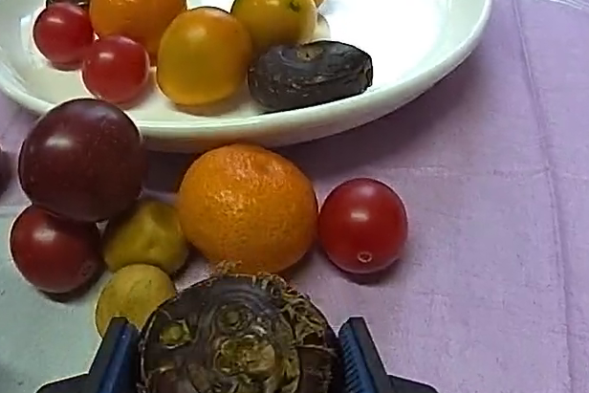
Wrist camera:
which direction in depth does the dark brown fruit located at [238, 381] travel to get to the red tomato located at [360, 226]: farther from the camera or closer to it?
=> farther
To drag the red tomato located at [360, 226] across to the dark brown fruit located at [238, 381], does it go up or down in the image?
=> down
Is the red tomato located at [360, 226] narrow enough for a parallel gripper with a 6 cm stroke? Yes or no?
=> yes
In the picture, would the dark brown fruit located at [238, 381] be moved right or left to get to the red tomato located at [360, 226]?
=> right
